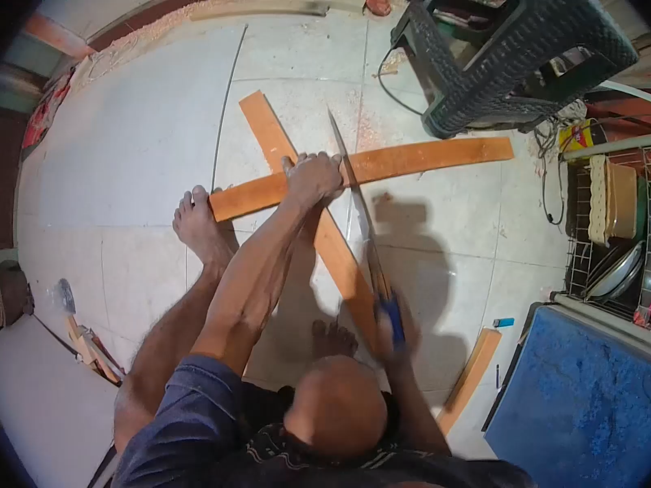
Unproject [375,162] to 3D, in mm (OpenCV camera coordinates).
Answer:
(102, -169, 491)

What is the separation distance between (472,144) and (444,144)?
0.085 m

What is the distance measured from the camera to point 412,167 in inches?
19.38

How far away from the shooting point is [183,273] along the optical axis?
1.882 feet

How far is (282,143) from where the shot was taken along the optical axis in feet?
1.691

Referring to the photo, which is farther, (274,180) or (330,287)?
(330,287)

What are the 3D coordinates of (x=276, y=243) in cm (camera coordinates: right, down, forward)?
(-6.5, -0.1, 32.8)

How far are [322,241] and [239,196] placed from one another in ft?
0.650

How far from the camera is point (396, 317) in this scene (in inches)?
14.69

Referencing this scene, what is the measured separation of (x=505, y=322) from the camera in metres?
0.547

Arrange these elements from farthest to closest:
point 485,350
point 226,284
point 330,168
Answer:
point 485,350 > point 330,168 > point 226,284

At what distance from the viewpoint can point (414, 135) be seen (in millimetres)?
540

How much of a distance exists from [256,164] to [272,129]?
0.093 meters

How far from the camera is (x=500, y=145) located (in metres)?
0.491

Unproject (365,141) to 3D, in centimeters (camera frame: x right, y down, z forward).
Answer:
(9.2, -23.8, 54.2)

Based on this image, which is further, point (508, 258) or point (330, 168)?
point (508, 258)

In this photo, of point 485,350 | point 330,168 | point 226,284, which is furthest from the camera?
point 485,350

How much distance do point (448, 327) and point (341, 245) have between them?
356 mm

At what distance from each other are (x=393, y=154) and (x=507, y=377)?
29.92 inches

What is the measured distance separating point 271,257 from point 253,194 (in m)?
0.223

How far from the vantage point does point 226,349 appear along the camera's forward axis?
0.219 metres

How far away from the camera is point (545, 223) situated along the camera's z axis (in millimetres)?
528
